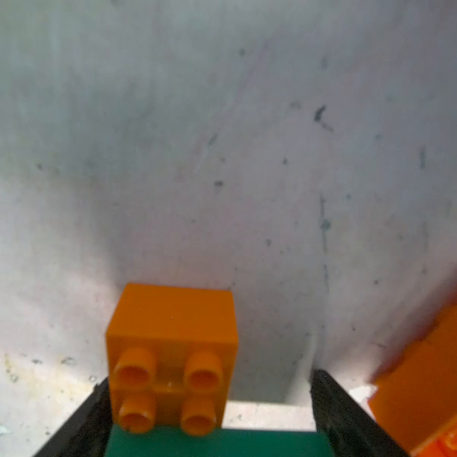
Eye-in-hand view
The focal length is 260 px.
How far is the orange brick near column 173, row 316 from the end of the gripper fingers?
Around 4.2cm to the orange brick near column 173, row 316.
